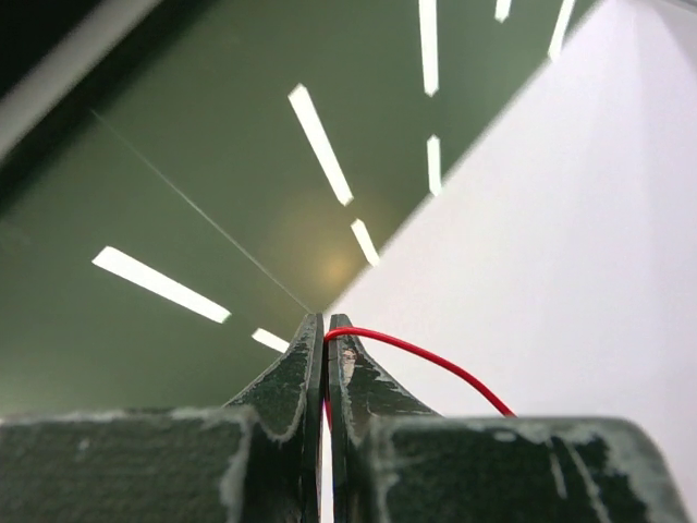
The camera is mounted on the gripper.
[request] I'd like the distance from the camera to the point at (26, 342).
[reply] Along the camera's viewing axis, the point at (26, 342) is 116.9 cm out.
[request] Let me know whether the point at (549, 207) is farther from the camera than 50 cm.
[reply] Yes.
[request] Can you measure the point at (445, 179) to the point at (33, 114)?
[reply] The 3D distance between the point at (445, 179) and the point at (33, 114) comes to 107.0 cm.
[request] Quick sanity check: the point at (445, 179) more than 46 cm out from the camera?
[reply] Yes.
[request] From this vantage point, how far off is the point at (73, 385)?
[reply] The camera sees the point at (73, 385) at a depth of 116.6 cm.
